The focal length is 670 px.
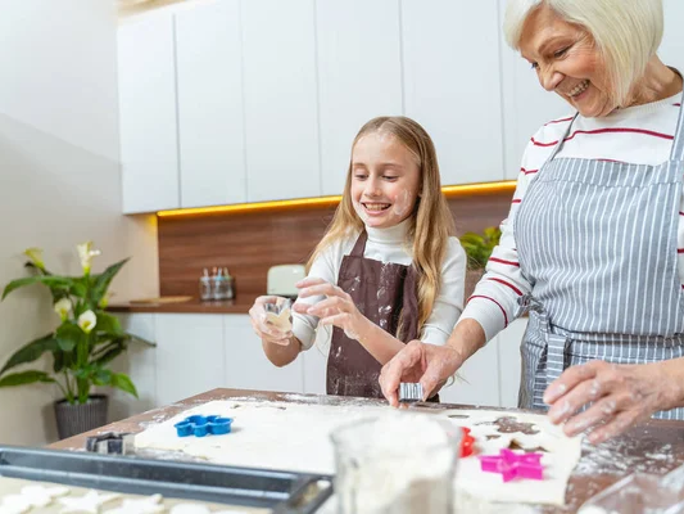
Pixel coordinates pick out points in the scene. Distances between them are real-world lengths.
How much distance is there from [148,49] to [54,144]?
69 cm

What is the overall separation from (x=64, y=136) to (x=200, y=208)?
699 millimetres

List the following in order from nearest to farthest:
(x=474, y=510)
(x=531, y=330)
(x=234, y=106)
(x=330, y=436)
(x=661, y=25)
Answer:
(x=330, y=436) → (x=474, y=510) → (x=661, y=25) → (x=531, y=330) → (x=234, y=106)

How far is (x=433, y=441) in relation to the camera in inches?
22.4

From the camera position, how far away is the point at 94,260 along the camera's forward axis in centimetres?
320

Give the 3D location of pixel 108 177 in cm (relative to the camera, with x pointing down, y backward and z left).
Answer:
(-39, -331, 115)

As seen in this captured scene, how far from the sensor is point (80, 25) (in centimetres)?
317

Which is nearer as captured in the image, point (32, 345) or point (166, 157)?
point (32, 345)

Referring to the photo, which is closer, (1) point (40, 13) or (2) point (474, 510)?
(2) point (474, 510)

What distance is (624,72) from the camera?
1005mm

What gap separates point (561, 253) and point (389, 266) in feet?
1.48

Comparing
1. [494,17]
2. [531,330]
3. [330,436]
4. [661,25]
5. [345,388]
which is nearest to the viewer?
[330,436]

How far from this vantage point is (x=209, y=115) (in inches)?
125

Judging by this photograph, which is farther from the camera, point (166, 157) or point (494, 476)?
point (166, 157)

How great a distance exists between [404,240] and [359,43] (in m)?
1.58

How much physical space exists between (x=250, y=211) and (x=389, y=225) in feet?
6.44

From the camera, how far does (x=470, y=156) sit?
265 centimetres

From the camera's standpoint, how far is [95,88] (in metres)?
3.24

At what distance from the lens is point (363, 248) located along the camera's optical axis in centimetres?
154

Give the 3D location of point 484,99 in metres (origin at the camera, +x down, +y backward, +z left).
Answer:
(-0.62, -2.61, -0.56)

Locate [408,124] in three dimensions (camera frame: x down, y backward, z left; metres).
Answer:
(-0.30, -1.52, -0.15)

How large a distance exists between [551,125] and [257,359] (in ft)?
6.21

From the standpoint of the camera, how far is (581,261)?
3.58ft
